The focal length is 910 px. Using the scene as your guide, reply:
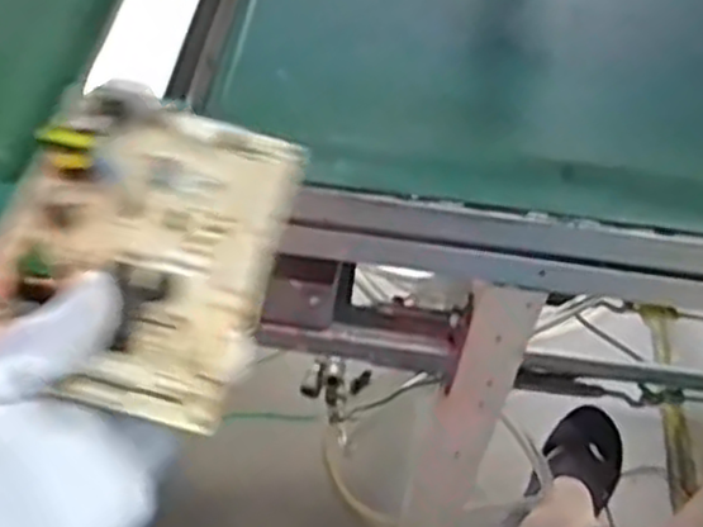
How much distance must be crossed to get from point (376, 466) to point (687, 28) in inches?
28.73

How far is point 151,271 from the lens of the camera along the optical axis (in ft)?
1.16

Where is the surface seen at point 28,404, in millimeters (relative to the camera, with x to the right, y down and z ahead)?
(-110, 48, 309)

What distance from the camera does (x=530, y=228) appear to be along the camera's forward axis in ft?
1.66

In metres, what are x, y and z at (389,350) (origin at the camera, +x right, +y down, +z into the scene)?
(0.026, 0.060, 0.633)

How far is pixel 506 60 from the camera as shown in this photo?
610 mm

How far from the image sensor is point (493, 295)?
0.57m

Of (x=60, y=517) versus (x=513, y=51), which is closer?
(x=60, y=517)

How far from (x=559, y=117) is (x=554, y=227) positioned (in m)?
0.10

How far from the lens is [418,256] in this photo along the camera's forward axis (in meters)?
0.54

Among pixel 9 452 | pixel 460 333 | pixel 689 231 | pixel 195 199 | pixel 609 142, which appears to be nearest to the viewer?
pixel 9 452

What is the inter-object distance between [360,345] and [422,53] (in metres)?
0.20

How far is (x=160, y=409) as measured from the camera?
332 millimetres

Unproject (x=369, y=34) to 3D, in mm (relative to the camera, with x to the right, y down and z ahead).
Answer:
(12, -151, 601)

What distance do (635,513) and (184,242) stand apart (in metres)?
1.06

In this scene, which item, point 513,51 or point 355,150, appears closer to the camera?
point 355,150

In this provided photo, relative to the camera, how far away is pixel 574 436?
106.4 cm

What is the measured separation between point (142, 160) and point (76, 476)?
13.7 centimetres

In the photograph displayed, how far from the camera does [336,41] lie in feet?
1.94

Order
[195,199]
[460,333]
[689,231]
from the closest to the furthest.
[195,199], [689,231], [460,333]

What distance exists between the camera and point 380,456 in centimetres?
119.1

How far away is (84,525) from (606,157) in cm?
35.6

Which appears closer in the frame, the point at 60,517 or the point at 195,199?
the point at 60,517
